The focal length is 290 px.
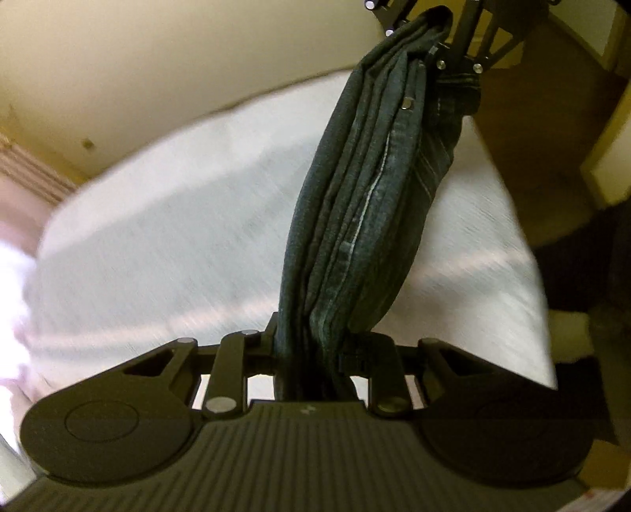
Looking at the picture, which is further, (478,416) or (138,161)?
(138,161)

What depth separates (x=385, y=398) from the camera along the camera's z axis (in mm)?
66

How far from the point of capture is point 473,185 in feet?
1.472

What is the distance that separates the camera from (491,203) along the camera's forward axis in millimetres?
436

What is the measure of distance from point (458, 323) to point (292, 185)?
384 mm

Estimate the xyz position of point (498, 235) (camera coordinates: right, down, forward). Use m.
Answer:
(0.304, -0.043, 0.419)

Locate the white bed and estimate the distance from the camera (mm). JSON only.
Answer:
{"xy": [158, 221], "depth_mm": 619}

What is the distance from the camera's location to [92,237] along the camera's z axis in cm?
69.4

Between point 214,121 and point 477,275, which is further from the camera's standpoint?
point 214,121

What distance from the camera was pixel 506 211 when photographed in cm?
43.4

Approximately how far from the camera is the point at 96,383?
0.060 m

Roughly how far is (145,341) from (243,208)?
36.5 cm

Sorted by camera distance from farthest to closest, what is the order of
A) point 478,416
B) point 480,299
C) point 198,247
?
1. point 198,247
2. point 480,299
3. point 478,416

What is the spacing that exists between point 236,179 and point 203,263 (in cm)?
19.1

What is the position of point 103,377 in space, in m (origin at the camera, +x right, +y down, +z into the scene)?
(-0.063, 0.034, 0.063)

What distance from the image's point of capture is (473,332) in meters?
0.396

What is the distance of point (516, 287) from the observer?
39.2cm

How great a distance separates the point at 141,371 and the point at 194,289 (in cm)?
50.2
